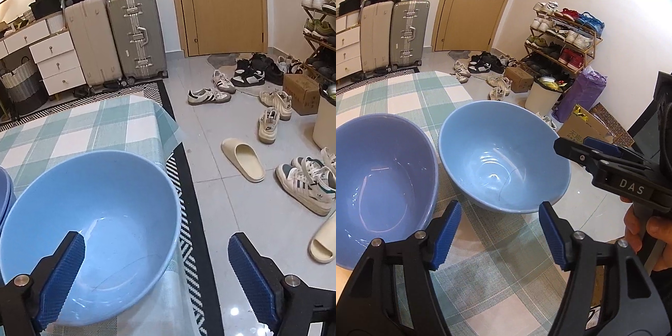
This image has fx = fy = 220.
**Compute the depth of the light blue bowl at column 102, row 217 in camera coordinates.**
Roughly 26.5 cm

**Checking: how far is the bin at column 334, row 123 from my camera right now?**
Roughly 86.3 cm

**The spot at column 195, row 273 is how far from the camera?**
Roughly 66.9 cm

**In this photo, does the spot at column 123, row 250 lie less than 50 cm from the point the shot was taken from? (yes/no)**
Yes

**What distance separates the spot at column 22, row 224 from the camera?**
Roughly 20.2 cm

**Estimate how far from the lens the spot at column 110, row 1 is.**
Roughly 132.4 cm

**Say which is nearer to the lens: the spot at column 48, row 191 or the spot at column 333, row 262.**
The spot at column 48, row 191

